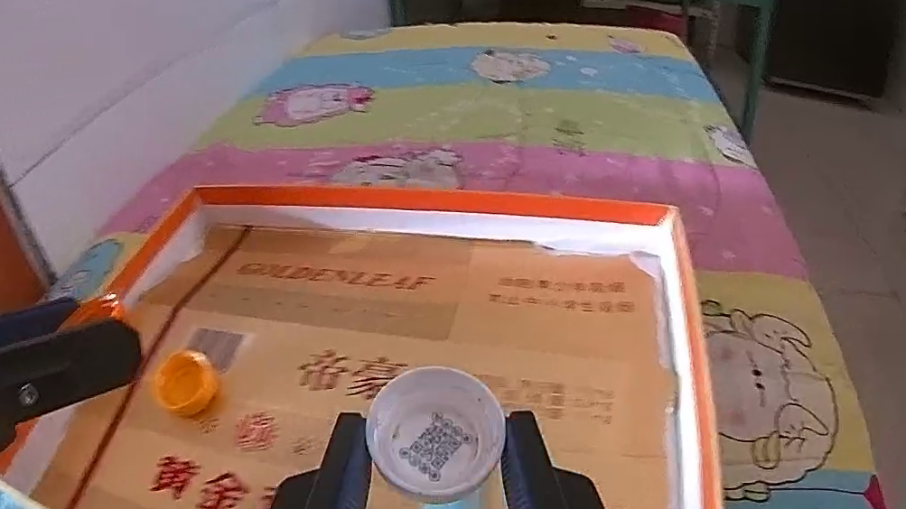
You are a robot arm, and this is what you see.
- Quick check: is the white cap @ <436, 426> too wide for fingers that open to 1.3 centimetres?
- yes
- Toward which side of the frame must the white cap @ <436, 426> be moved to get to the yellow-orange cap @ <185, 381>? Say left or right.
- left
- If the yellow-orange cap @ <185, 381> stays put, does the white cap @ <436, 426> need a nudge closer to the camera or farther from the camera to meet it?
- farther
